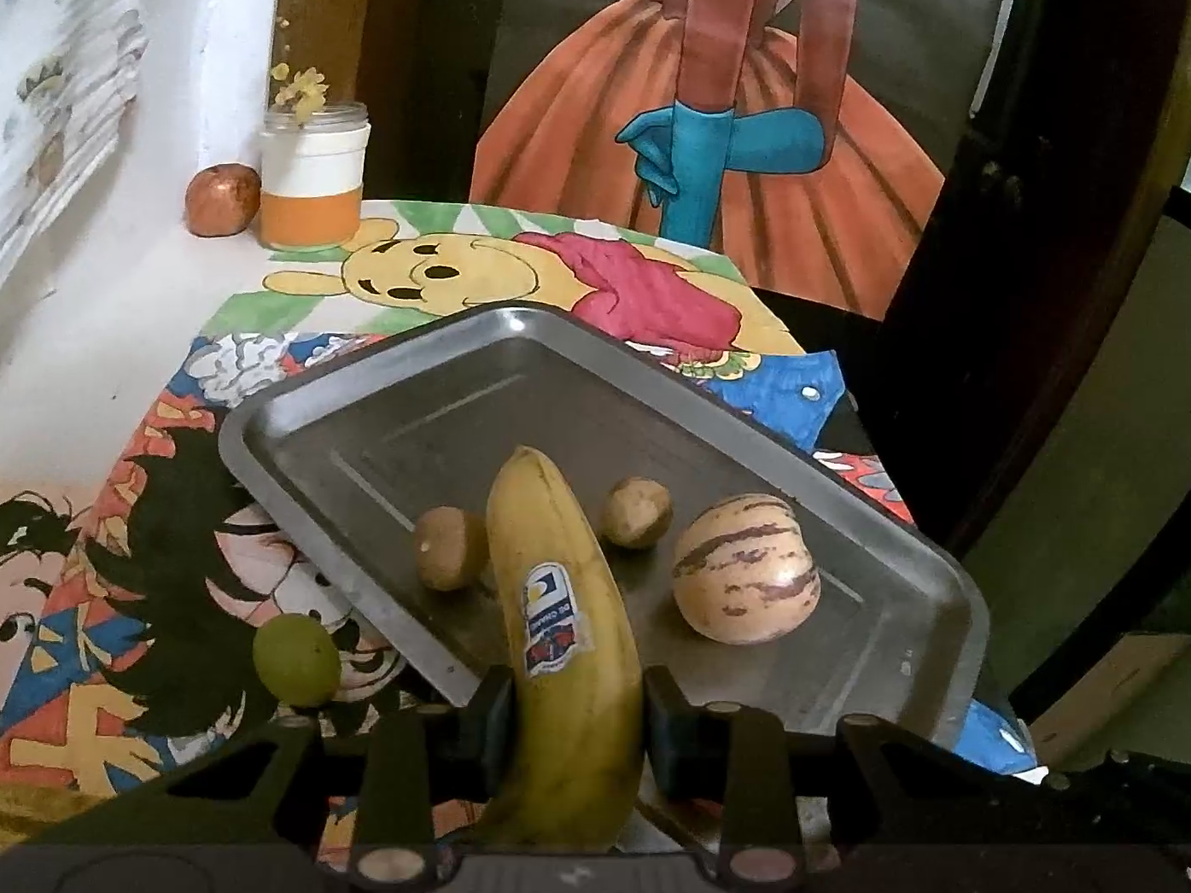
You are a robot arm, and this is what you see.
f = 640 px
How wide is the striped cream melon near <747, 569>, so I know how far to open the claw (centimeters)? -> 4.6 cm.
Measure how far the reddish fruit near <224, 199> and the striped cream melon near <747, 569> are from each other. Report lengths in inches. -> 18.2 in.
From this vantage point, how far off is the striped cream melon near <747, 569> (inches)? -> 7.4 in.
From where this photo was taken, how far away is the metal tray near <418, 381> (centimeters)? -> 29.9 cm.
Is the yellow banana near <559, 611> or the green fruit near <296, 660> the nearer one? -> The yellow banana.
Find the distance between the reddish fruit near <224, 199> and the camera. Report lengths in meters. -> 0.384 m.
